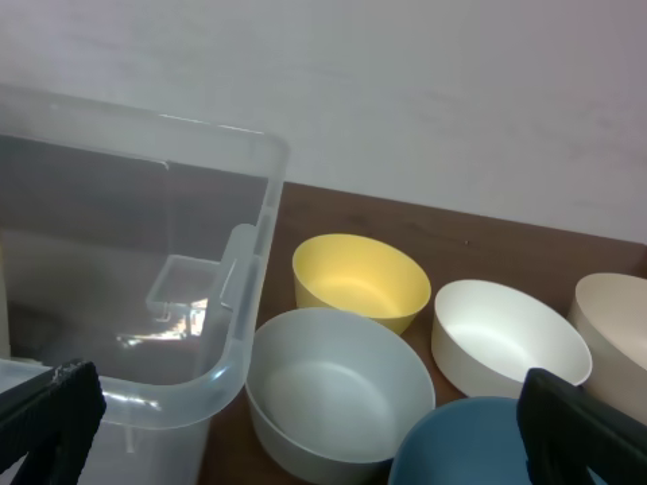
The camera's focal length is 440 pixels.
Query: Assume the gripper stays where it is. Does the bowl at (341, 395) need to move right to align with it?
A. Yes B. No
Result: B.
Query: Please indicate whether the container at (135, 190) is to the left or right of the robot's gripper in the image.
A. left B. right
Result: A.
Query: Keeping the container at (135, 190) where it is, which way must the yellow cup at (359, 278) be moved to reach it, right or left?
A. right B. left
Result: B.
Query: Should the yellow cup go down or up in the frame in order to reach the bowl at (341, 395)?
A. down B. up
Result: A.
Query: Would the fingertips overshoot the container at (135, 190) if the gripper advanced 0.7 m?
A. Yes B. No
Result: A.
